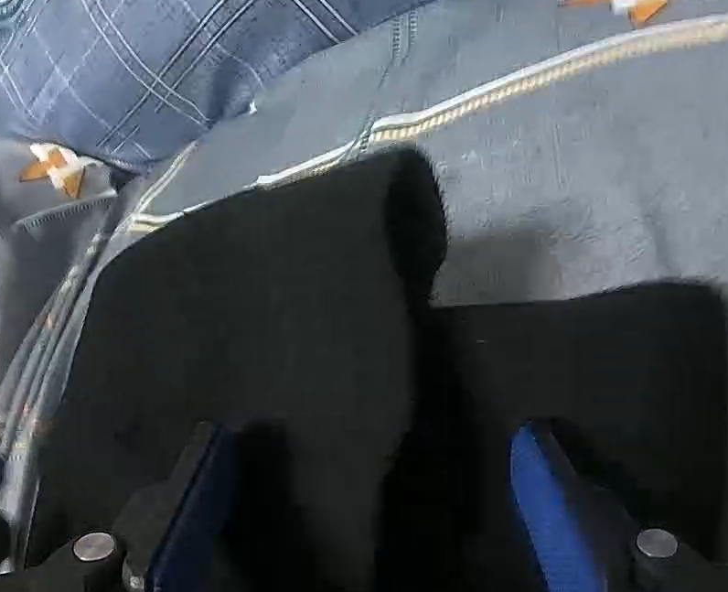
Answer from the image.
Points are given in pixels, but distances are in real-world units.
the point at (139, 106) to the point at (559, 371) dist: 45.6 centimeters
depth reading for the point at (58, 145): 50.0 centimeters
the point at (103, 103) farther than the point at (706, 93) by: 29.4 centimeters
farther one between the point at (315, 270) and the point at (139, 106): the point at (139, 106)
